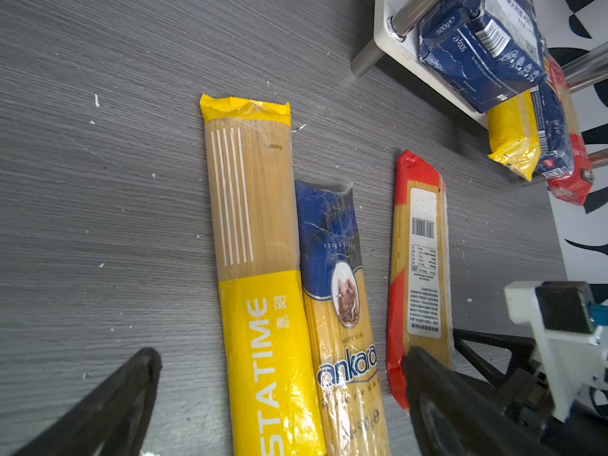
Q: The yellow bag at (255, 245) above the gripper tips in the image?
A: yes
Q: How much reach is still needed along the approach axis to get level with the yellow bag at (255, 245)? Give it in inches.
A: 4.3 in
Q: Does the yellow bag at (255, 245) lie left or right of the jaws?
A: left
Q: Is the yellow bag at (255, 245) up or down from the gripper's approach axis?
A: down
